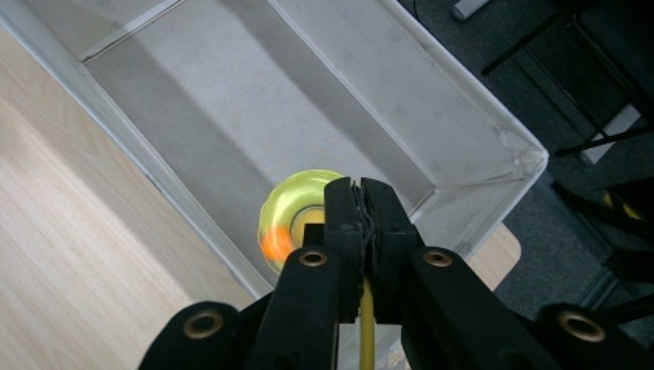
A string stretched from the bin located at (432, 116) to the spot at (387, 179) would measure 4.5 in.
In this image, the depth of the bin located at (432, 116) is roughly 15.8 in.
From the lens, the spot at (387, 179) is about 18.8 in away.
From where the picture was taken, the spot at (207, 170) is about 17.4 in away.
The spot at (597, 252) lies at roughly 48.3 in from the camera.
The camera is separated from the spot at (87, 141) by 16.8 in.
